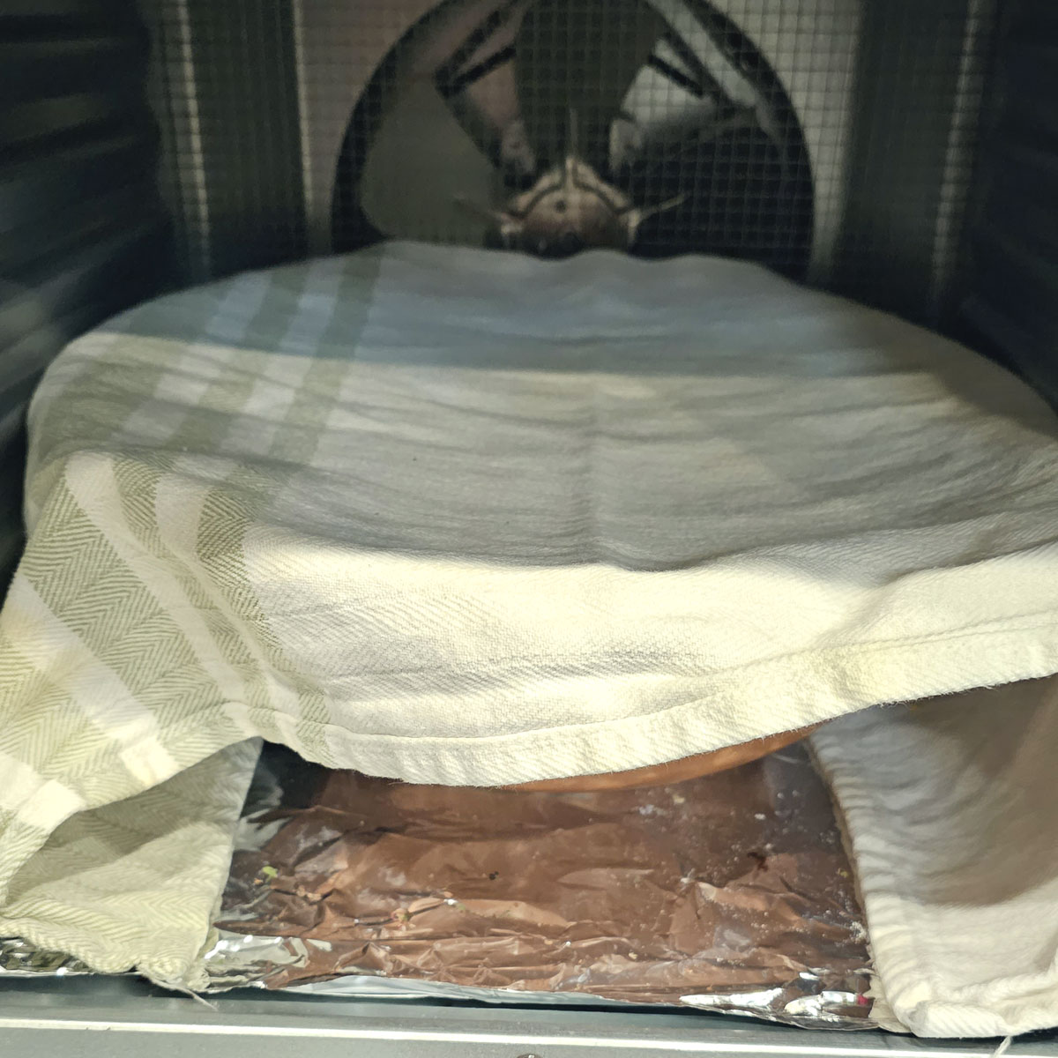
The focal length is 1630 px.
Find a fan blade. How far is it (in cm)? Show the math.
Location: (425, 171)
Edge pixels: (408, 86), (440, 237)
Apparent span = √((440 − 408)² + (237 − 86)²) = 154 px
Physical span ≈ 6.5 cm
Depth = focal length × physical span / apparent span = 1630 × 6.5 / 154 = 68.8 cm
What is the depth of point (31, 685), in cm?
46.9
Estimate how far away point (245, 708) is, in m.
0.478
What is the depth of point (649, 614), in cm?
45.2
